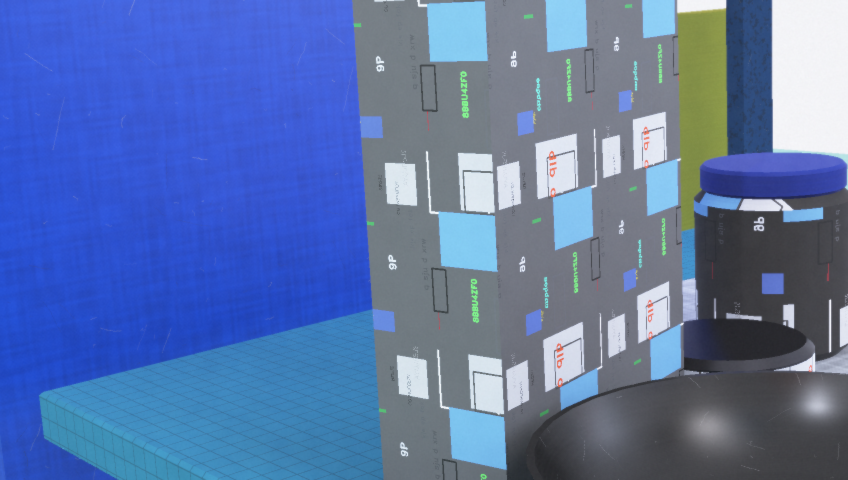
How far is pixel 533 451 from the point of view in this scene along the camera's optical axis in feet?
1.542

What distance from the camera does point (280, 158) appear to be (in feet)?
2.898

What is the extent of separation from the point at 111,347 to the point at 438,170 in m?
0.395

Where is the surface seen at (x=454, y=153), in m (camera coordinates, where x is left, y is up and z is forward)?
(-0.011, 0.032, 0.487)

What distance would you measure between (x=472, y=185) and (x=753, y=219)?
268 millimetres

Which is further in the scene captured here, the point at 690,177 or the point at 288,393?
the point at 690,177

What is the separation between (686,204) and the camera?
301.6 cm

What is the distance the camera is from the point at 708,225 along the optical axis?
0.722 metres

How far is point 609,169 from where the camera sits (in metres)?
0.547

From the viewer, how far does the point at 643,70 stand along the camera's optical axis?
565mm

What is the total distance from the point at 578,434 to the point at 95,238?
1.316 feet

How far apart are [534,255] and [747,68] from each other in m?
2.317

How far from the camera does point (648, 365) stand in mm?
589

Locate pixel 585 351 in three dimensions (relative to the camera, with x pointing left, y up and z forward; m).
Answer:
(-0.067, -0.046, 0.543)

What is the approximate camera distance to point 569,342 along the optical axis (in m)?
0.531

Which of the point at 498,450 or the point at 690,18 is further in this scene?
the point at 690,18

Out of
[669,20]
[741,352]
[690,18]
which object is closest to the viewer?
[669,20]

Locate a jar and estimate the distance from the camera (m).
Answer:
[775,243], 0.699 m
